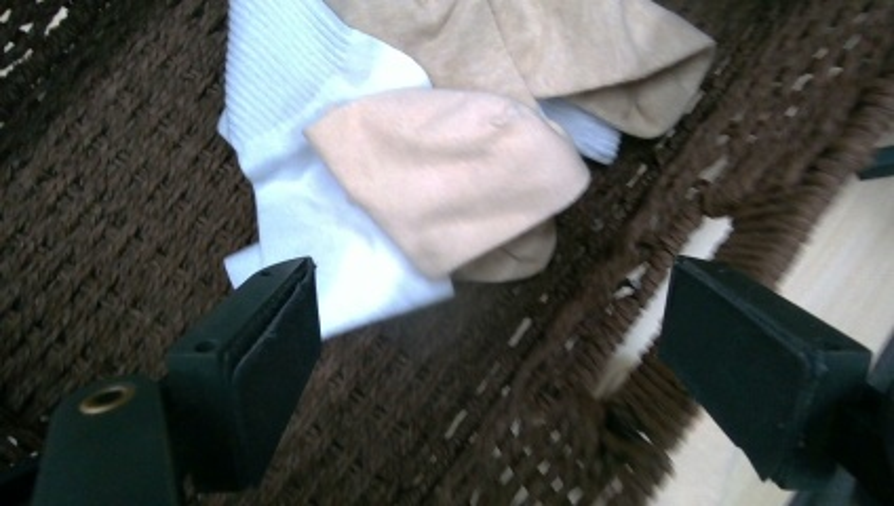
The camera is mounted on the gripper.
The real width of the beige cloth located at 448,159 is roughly 71 mm.
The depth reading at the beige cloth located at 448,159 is 172 mm.
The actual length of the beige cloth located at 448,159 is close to 100 mm.
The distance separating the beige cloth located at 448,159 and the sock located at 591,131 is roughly 81 mm.
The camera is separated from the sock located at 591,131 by 213 mm.
